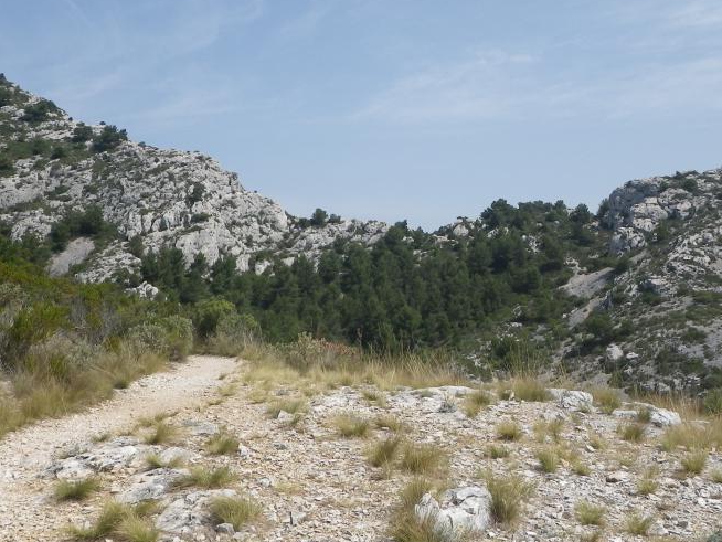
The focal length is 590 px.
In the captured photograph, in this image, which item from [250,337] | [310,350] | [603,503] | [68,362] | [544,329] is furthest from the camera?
[544,329]

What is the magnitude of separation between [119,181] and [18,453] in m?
64.8

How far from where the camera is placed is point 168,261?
5196 centimetres

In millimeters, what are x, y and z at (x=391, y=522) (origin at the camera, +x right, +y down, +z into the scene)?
(295, 2429, 5682)

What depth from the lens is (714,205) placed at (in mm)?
77640

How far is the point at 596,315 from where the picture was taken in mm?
59241

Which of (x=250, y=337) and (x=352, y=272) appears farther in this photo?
(x=352, y=272)

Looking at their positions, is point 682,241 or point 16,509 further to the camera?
point 682,241

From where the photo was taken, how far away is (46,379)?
10001 mm

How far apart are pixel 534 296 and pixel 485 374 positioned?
6149 cm

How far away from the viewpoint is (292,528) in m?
5.60

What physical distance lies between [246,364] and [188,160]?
208ft

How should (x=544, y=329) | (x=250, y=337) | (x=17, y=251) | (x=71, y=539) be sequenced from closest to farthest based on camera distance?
(x=71, y=539)
(x=250, y=337)
(x=17, y=251)
(x=544, y=329)

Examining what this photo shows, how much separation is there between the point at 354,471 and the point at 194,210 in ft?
201

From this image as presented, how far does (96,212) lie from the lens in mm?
59280

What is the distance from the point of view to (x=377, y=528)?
5.64m

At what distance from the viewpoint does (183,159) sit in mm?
72727

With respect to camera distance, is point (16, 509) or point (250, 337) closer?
point (16, 509)

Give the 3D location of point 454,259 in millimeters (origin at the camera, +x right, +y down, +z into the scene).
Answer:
(12000, -1379, 75648)

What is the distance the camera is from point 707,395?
10.7 meters

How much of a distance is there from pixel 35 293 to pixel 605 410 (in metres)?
12.3

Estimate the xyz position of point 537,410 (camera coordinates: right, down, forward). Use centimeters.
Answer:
(293, 231, 974)

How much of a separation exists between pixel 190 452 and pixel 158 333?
8389mm
